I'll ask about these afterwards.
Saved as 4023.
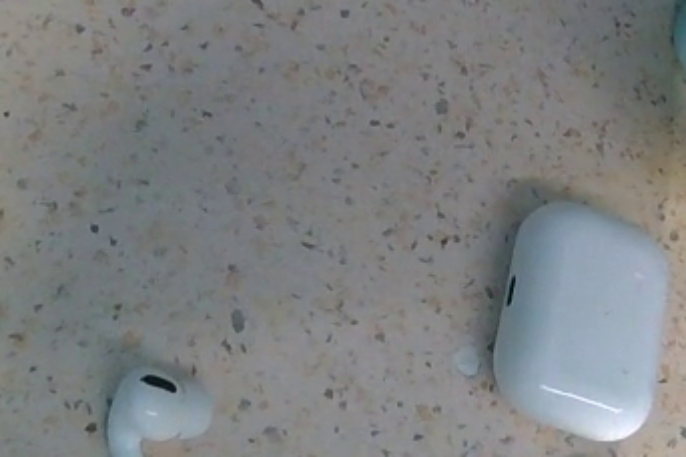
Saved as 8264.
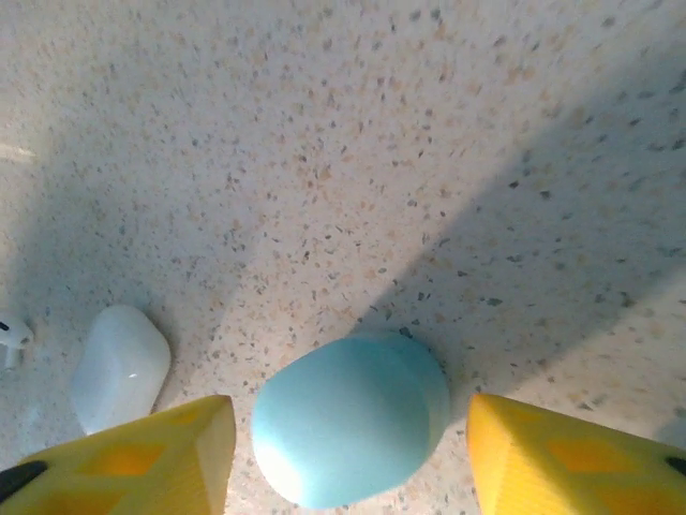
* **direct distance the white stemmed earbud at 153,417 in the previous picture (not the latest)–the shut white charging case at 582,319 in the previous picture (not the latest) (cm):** 11.0
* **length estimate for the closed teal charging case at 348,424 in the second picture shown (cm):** 6.0
